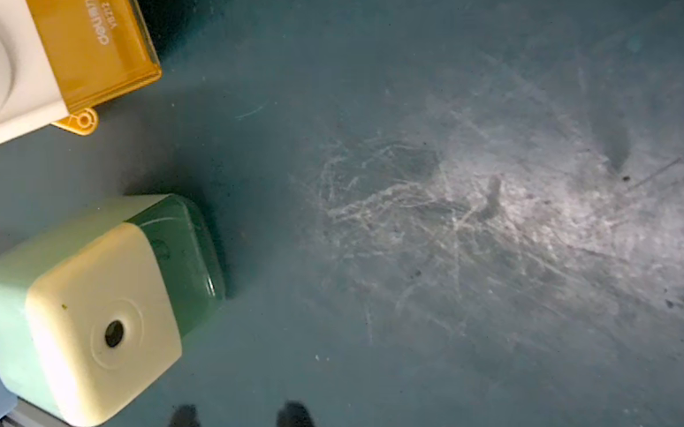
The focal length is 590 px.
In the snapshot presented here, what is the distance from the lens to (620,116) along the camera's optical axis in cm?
16.0

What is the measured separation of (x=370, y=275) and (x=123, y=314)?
0.288 ft

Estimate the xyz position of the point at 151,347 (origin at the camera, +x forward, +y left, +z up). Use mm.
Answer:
(221, 71, -45)

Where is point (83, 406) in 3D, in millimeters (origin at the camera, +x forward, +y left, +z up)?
(202, 89, -61)

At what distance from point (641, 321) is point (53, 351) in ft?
0.565

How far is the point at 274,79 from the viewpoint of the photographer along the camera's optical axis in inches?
8.04

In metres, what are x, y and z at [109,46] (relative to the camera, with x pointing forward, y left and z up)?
(0.178, 0.075, 0.050)

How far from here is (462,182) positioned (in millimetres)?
187

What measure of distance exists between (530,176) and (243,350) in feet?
0.484

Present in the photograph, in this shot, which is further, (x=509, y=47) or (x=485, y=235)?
(x=485, y=235)

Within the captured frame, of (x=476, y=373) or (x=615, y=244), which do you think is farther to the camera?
(x=476, y=373)

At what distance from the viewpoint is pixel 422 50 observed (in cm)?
17.5

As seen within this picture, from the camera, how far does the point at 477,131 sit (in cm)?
17.9

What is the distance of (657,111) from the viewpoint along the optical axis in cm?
15.7

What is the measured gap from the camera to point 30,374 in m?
0.207

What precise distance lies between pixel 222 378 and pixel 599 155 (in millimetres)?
189

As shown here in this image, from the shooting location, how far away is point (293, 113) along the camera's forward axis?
8.10 inches

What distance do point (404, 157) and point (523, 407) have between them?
0.262ft

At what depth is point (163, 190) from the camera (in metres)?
0.256

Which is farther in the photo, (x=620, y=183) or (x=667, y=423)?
(x=667, y=423)

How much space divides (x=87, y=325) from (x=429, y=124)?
128 millimetres

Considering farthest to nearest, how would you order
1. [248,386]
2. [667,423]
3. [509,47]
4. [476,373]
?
[248,386], [476,373], [667,423], [509,47]

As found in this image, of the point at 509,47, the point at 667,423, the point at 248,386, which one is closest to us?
the point at 509,47
